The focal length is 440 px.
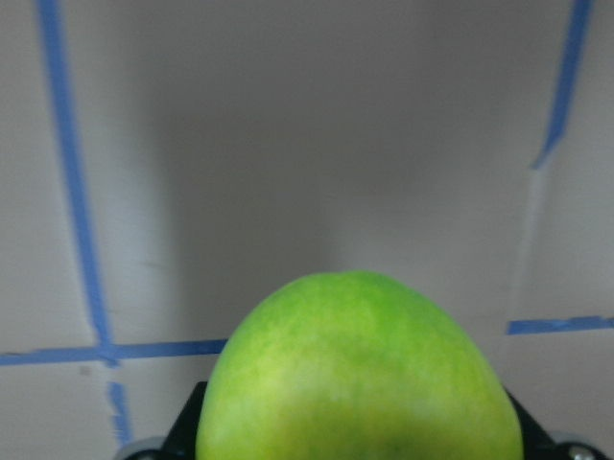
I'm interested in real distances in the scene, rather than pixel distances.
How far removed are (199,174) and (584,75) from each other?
0.201 metres

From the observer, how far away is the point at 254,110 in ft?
0.718

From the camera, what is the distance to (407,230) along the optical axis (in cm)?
24.6

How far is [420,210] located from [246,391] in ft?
0.515

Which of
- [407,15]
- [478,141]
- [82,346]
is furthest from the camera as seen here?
[82,346]

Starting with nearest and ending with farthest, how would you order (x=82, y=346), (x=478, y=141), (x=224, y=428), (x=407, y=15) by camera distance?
1. (x=224, y=428)
2. (x=407, y=15)
3. (x=478, y=141)
4. (x=82, y=346)

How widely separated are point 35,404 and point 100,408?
0.126ft

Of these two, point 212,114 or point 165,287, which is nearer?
point 212,114

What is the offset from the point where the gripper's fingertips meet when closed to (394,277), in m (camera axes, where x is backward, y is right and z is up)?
(-0.095, 0.037, 0.031)

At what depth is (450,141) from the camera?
0.754ft

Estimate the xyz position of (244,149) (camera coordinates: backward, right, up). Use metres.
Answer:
(-0.225, -0.033, 0.042)

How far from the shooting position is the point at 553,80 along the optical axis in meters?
0.222

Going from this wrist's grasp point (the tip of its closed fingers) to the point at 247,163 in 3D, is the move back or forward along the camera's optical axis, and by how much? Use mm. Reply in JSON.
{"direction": "forward", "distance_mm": 68}

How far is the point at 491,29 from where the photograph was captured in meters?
0.212

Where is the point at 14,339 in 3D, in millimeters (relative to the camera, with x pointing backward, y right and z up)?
(-255, -170, -62)

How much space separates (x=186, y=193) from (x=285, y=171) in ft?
0.173

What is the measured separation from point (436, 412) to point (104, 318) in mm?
208

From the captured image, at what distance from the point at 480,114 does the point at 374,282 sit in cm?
12.8

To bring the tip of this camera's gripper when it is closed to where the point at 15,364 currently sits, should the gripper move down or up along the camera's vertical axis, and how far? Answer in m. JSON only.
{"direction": "down", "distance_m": 0.021}

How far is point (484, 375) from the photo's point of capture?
12.3 centimetres

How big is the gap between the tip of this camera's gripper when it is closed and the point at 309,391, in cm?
5.3

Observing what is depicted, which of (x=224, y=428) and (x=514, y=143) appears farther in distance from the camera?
(x=514, y=143)

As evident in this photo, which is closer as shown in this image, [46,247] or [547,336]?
[46,247]

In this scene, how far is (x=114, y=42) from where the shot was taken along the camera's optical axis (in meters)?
0.204

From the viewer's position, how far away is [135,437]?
0.285m

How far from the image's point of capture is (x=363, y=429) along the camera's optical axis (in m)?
0.112

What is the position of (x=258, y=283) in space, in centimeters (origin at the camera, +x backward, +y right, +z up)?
(-25.2, -2.9, -2.9)
